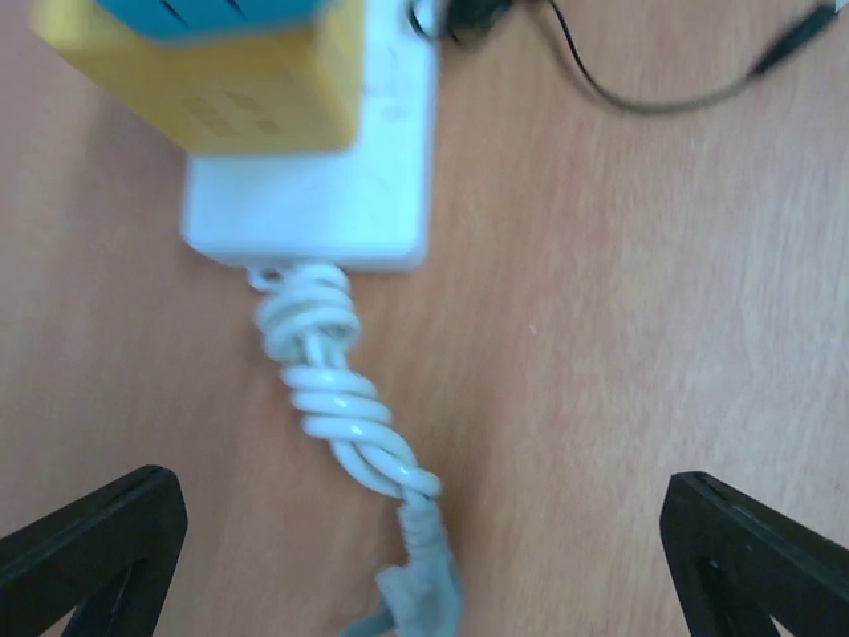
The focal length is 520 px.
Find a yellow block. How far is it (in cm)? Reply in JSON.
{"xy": [279, 92], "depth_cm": 13.2}
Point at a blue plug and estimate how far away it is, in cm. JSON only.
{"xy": [163, 20], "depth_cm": 10.2}
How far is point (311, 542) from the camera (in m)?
0.18
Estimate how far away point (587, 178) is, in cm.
18.2
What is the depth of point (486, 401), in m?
0.18
